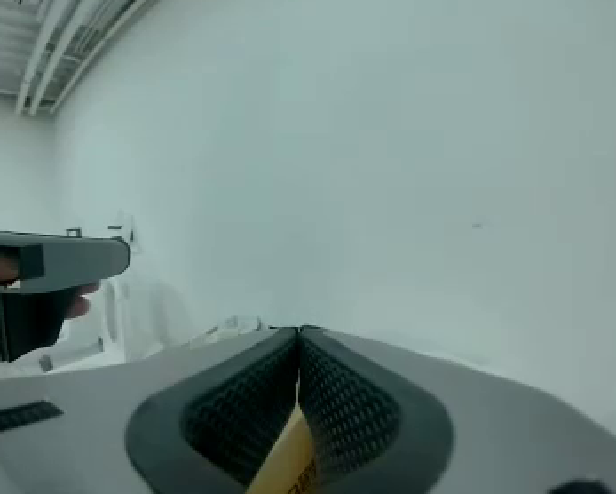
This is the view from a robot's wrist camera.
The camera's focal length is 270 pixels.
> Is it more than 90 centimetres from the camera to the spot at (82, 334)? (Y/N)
Y
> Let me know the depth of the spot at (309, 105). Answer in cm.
76.7 centimetres
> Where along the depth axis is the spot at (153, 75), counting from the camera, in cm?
114.5 centimetres
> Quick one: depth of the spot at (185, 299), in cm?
123.5 centimetres
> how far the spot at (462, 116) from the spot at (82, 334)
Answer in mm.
2351 millimetres
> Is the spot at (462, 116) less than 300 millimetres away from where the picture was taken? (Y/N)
N
